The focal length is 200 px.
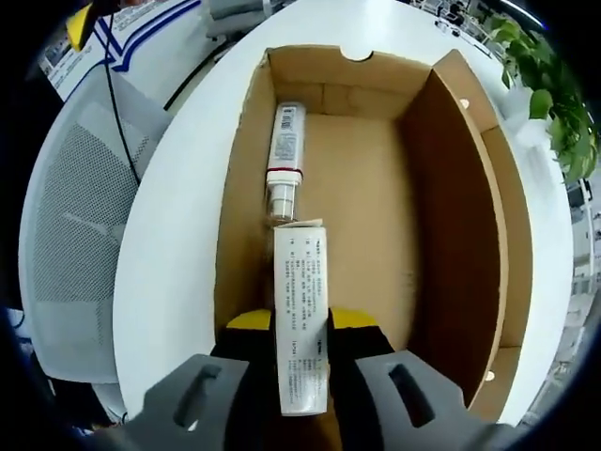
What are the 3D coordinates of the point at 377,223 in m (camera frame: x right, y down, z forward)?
(0.067, 0.001, 0.165)

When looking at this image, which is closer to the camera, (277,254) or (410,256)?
(277,254)

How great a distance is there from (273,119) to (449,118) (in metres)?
0.156

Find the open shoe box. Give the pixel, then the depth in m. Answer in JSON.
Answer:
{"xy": [460, 225], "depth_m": 0.112}

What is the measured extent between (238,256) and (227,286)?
0.020m

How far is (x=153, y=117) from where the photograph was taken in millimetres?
192

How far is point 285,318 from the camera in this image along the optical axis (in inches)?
3.57

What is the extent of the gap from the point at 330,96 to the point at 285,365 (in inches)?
8.65

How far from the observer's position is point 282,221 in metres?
0.153

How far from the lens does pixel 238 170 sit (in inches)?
3.78

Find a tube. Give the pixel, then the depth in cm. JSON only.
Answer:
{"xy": [287, 141], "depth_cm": 15.5}

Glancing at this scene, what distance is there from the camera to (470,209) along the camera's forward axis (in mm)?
102

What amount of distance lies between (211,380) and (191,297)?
0.132 metres

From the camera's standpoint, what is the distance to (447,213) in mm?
128

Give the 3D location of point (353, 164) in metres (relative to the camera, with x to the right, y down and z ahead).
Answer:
(0.049, -0.054, 0.178)

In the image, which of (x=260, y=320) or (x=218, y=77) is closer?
(x=260, y=320)

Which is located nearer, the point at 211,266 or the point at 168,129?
the point at 211,266

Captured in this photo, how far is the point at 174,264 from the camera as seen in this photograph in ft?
0.535

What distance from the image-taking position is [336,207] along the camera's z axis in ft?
0.554
